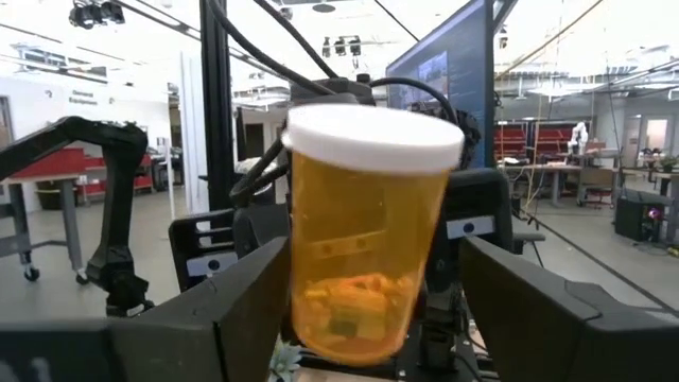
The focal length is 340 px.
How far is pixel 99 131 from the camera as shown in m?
0.631

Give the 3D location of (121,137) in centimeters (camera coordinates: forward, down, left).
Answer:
(64.9, -10.5, 42.6)

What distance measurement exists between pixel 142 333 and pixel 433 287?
6.34 inches

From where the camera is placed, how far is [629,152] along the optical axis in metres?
4.402

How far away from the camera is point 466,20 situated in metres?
0.771

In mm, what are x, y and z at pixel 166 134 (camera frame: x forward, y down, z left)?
(4883, -836, 2555)

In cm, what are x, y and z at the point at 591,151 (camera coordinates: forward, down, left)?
(463.4, -56.5, -336.1)

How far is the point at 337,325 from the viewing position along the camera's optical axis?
0.323ft

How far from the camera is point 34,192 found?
4179mm

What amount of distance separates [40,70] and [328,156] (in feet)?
18.954

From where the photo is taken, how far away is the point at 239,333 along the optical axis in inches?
2.65

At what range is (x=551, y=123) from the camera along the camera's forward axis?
469.5 cm

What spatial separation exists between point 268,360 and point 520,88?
5.258 m

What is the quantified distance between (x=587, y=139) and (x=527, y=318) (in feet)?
18.687

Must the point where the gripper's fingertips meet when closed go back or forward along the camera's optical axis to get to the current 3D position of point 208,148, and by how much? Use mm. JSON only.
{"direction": "forward", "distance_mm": 448}

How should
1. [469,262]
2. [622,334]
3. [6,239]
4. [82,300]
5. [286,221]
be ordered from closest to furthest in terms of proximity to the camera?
[622,334], [469,262], [286,221], [82,300], [6,239]

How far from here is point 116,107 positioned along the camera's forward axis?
15.367 ft

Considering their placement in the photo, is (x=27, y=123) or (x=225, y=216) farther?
(x=27, y=123)

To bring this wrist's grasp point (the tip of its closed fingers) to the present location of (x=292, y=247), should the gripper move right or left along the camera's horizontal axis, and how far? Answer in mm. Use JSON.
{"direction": "left", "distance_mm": 26}

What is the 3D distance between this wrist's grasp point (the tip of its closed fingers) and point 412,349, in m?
0.546

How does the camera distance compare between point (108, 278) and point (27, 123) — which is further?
point (27, 123)

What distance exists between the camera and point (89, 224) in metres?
3.896

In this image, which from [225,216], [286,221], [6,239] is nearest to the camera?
[286,221]

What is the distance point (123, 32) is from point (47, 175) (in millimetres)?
2725

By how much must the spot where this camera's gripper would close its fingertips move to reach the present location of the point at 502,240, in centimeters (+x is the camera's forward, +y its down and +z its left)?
(8.0, 0.8, -7.7)

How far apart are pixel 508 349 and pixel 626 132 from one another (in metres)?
5.727

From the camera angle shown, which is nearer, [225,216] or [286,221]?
[286,221]
